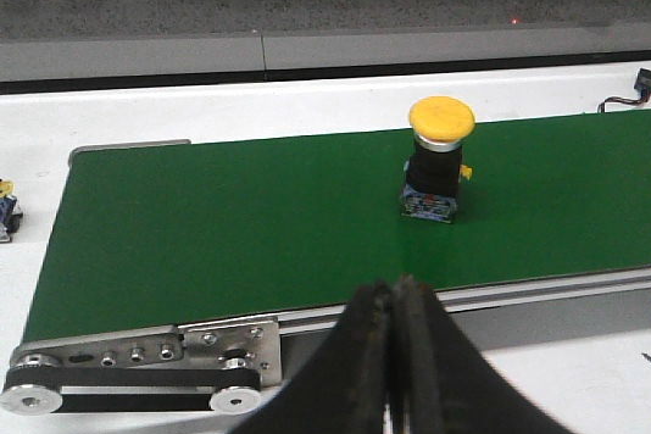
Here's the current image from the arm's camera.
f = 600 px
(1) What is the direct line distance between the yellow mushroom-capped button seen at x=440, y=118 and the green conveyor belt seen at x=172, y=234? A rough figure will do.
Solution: ~174mm.
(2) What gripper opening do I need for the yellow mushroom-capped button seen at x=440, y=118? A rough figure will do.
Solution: ~36mm.
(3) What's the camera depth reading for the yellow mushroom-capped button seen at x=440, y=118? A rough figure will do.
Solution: ~332mm.
